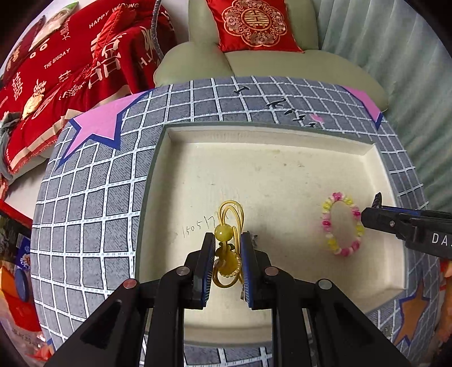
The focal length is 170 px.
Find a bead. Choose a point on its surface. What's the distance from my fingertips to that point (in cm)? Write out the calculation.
Where the fingertips would meet: at (227, 238), depth ≈ 13.1 cm
Bead: at (223, 231), depth ≈ 11.5 cm
Ahead = object depth − fingertip depth = 11.5 − 13.1 = -1.6 cm
Right of the fingertips ≈ -0.3 cm
Down from the fingertips ≈ -0.9 cm
Total distance = √(ahead² + right² + down²) = √((-1.6)² + (-0.3)² + (-0.9)²) = 1.9 cm
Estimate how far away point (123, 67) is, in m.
0.442
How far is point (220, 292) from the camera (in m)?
0.138
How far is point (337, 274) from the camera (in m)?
0.142
